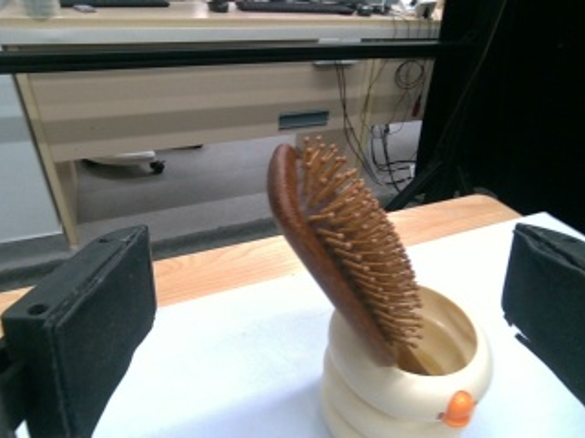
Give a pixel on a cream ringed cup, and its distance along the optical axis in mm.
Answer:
(404, 384), 217 mm

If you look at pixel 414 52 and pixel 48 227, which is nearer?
pixel 414 52

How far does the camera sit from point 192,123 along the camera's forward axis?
137.3 cm

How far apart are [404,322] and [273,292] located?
21.5 centimetres

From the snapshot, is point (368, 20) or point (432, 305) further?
point (368, 20)

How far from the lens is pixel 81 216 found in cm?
154.3

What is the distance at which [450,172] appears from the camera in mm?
1478

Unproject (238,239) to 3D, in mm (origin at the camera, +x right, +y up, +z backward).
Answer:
(-203, -79, -1486)

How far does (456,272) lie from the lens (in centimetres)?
45.1

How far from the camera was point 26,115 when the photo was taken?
1.135 meters

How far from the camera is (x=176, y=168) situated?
1.920 m

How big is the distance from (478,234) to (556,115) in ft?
3.479

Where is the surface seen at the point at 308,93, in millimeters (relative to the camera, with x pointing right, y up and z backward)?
(57, 470, -1483)

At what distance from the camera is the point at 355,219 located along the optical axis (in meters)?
0.181

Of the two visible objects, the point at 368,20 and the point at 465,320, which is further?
the point at 368,20

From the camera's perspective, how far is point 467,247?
0.493 metres

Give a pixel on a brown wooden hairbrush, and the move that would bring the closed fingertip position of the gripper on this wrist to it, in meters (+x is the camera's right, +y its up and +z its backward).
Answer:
(339, 239), offset (0.012, -0.003, -0.060)

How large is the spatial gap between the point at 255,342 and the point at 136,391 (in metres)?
0.103

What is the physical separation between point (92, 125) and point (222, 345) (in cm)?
114.0
